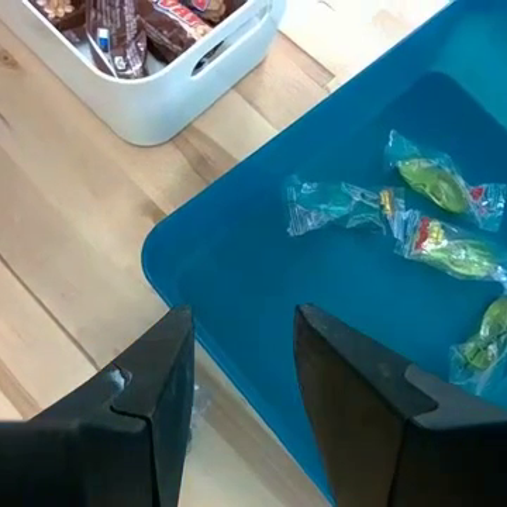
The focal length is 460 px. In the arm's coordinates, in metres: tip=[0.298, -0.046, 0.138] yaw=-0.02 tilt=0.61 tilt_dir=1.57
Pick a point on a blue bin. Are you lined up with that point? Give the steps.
Blue bin: pixel (493, 86)
Where the gripper would land if lowered vertically: (235, 352)
Gap right in the image ≈ 0.164 m
Gap up in the image ≈ 0.161 m
Image right, in the arm's axes = (cos(yaw), sin(yaw)) = (cos(-0.02), sin(-0.02)) = (1.000, -0.020)
Image up, in the arm's axes = (-sin(yaw), cos(yaw)) = (0.020, 1.000)
Move = gap right × image right + gap up × image up = 0.164 × (1.000, -0.020) + 0.161 × (0.020, 1.000) = (0.167, 0.158) m
Target = tip + move = (0.298, -0.046) + (0.167, 0.158) = (0.465, 0.112) m
Length of the move = √(0.167² + 0.158²) = 0.230 m
Lined up (within 0.02 m)? 0.230 ≥ 0.02, so no
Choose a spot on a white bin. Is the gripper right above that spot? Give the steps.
White bin: pixel (149, 106)
Where the gripper would land if lowered vertically: (235, 352)
Gap right in the image ≈ -0.043 m
Gap up in the image ≈ 0.117 m
Image right, in the arm's axes = (cos(yaw), sin(yaw)) = (cos(-0.02), sin(-0.02)) = (1.000, -0.020)
Image up, in the arm's axes = (-sin(yaw), cos(yaw)) = (0.020, 1.000)
Move = gap right × image right + gap up × image up = -0.043 × (1.000, -0.020) + 0.117 × (0.020, 1.000) = (-0.041, 0.118) m
Target = tip + move = (0.298, -0.046) + (-0.041, 0.118) = (0.257, 0.072) m
Length of the move = √((-0.041)² + 0.118²) = 0.125 m
Lined up (within 0.02 m)? 0.125 ≥ 0.02, so no
